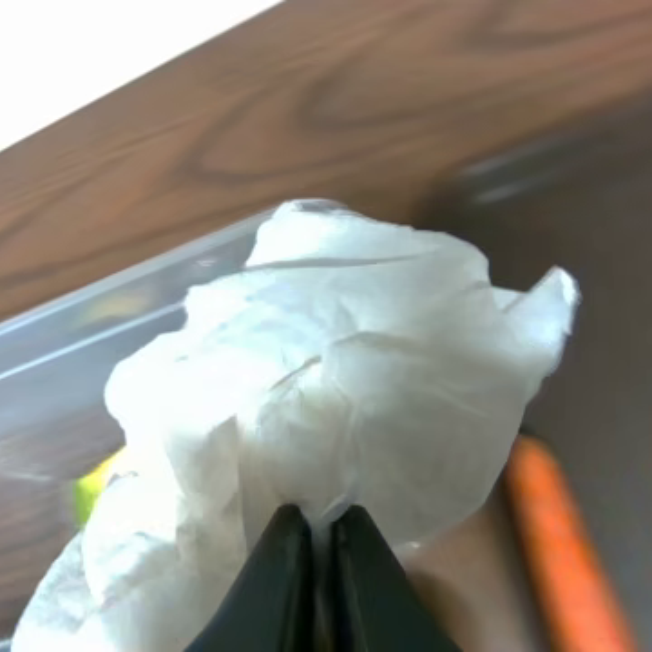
Straight-line range from the fingertips to the white tissue at x=332, y=395: 0.9 in.
